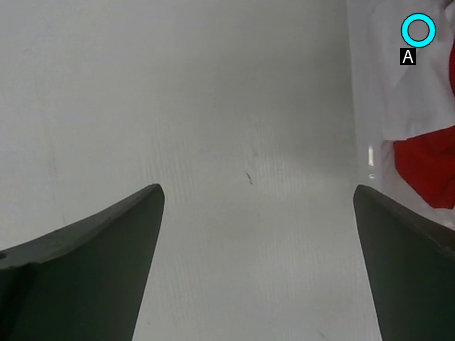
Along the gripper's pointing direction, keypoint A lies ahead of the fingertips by 10 cm.
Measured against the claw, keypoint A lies right.
